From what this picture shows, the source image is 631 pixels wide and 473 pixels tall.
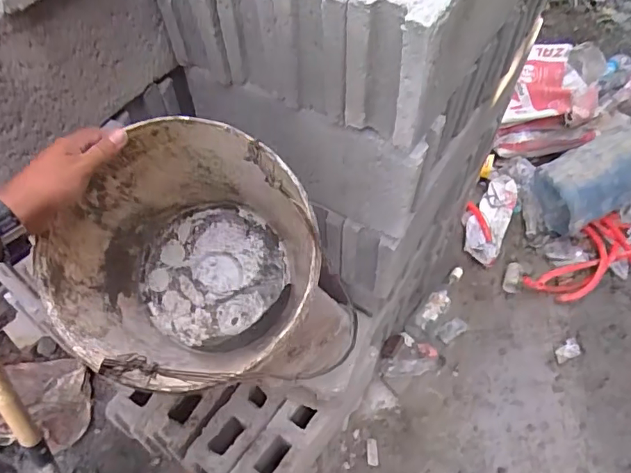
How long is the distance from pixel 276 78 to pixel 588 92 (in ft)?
5.032

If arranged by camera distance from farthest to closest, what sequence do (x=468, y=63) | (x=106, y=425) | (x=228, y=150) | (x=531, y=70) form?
(x=531, y=70), (x=106, y=425), (x=468, y=63), (x=228, y=150)

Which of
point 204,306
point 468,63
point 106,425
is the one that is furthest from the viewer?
point 106,425

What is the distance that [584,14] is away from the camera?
2.056 m

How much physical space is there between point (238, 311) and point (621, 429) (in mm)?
1135

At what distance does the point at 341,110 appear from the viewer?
0.660m

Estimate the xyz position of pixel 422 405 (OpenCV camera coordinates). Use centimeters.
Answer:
(29.6, 47.0, 141.9)

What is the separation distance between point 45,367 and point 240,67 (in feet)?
3.671

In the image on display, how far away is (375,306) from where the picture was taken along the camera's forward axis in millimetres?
1138

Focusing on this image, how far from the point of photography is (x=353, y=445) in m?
1.338

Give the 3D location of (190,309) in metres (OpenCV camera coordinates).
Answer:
(-0.216, 0.127, 0.884)

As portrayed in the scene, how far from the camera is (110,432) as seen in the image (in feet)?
4.477

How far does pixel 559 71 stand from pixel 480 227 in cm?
66.1

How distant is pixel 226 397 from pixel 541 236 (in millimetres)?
1190

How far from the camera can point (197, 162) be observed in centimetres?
70.2

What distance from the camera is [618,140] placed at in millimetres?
1488

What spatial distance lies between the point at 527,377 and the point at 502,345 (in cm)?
11.3

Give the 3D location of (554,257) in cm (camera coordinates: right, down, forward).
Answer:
(76.6, 6.8, 163.9)

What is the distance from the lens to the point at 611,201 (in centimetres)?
156.0

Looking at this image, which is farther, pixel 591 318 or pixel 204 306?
pixel 591 318

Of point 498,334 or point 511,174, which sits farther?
point 511,174

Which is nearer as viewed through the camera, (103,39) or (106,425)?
(103,39)

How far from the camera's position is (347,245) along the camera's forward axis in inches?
34.79
